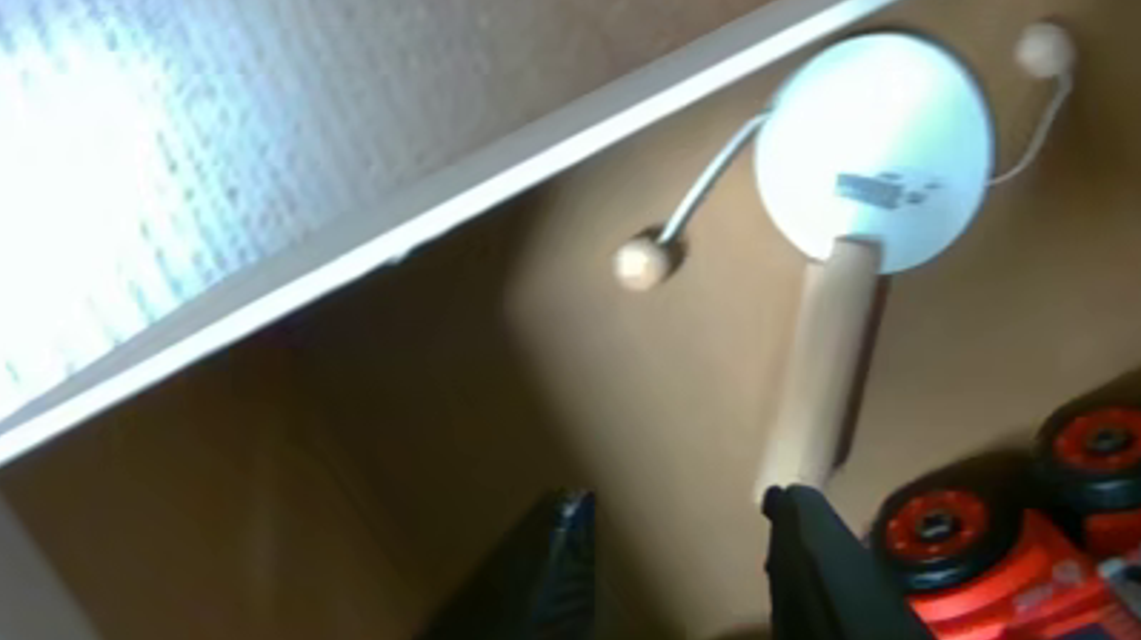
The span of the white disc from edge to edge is 52 mm.
